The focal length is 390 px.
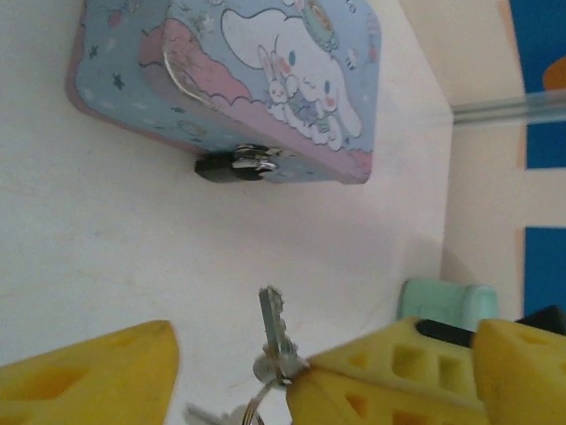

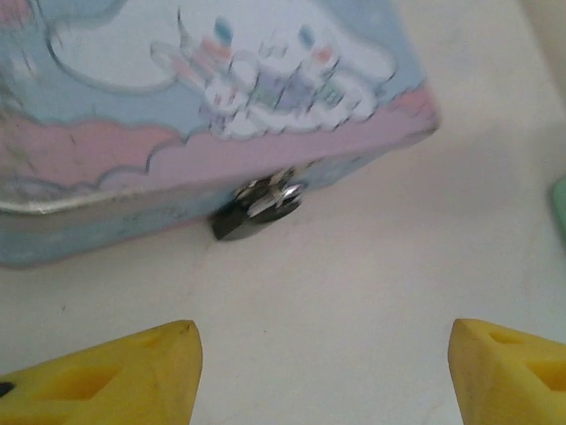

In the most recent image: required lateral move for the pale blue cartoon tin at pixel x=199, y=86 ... Left.
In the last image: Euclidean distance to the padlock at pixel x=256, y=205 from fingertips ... 71 mm.
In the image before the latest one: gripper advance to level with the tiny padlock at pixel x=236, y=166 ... 140 mm.
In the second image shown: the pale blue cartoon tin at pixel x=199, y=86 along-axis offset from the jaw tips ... 42 mm.
